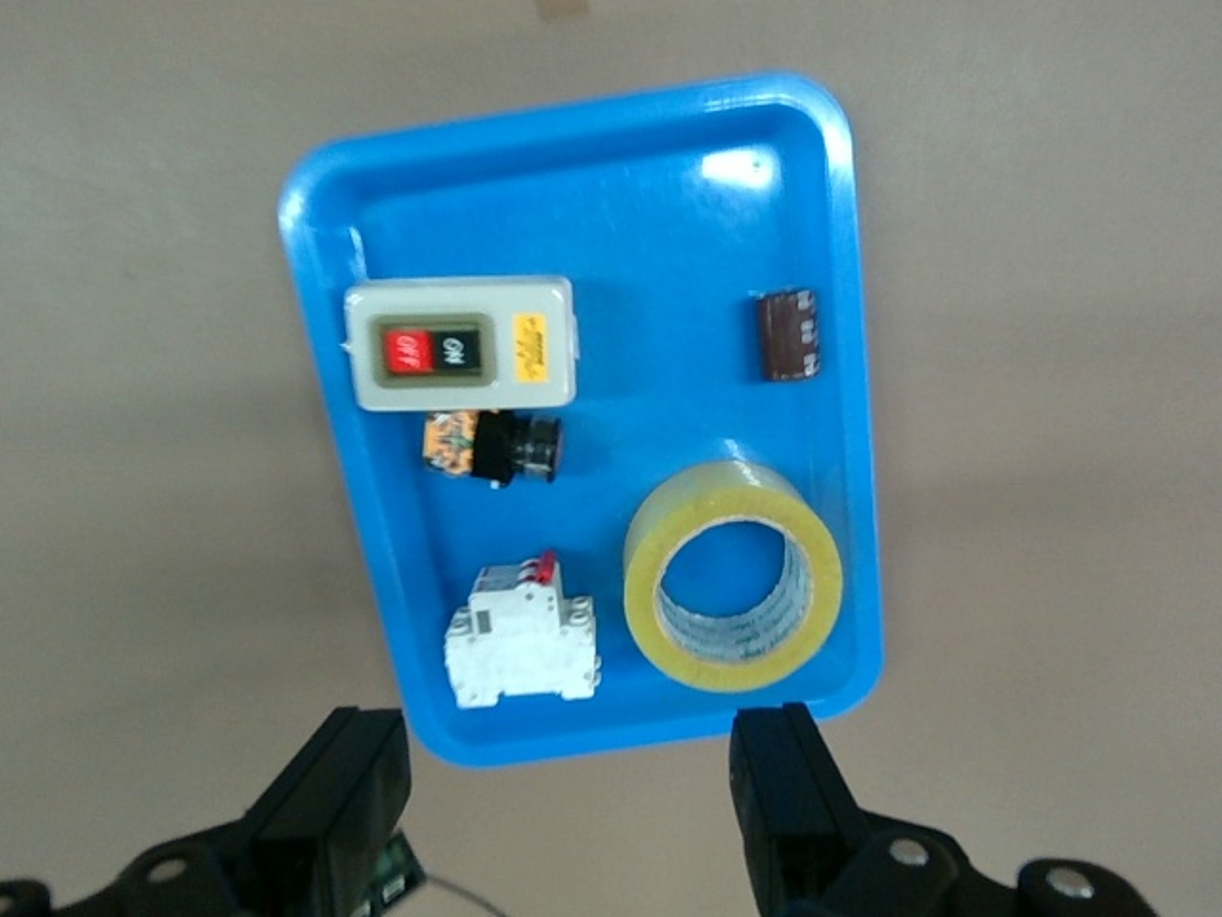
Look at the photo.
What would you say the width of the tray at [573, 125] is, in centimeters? 26.4 centimeters
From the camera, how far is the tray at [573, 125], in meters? 0.333 meters
